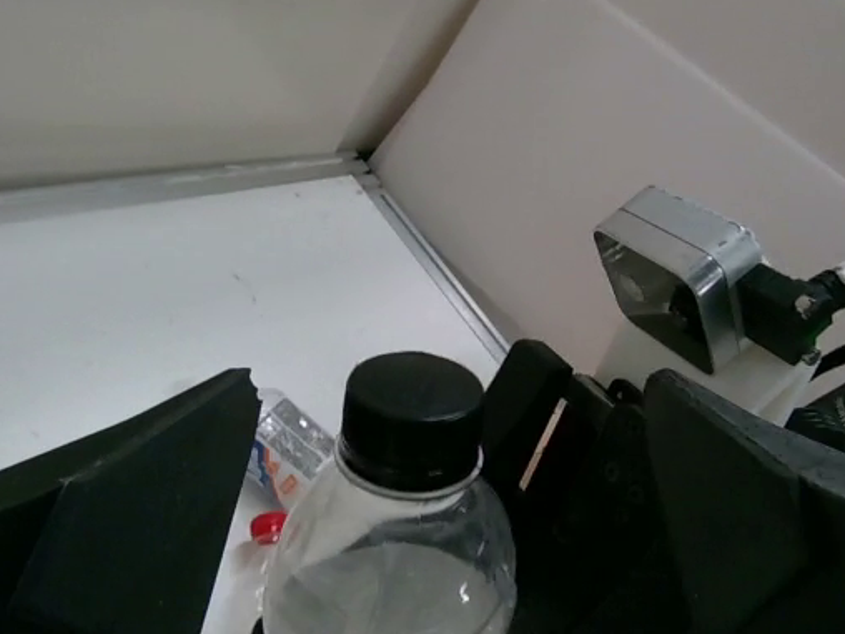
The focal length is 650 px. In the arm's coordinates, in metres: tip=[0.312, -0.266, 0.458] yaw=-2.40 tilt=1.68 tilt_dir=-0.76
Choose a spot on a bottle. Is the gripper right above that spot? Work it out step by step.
Bottle: pixel (390, 584)
Where the gripper would land: (448, 381)
Error right in the picture ≈ 0.000 m
Error up in the picture ≈ -0.038 m
Picture right, in the arm's axes = (cos(yaw), sin(yaw)) = (cos(-2.40), sin(-2.40)) = (-0.737, -0.675)
Picture up, in the arm's axes = (-sin(yaw), cos(yaw)) = (0.675, -0.737)
Move = error right * picture right + error up * picture up = 0.000 * (-0.737, -0.675) + (-0.038) * (0.675, -0.737) = (-0.026, 0.028) m
Goal = tip + move = (0.312, -0.266) + (-0.026, 0.028) = (0.286, -0.238) m
Length of the move = sqrt((-0.026)^2 + 0.028^2) = 0.038 m
Lined up (within 0.02 m)? 0.038 >= 0.02, so no
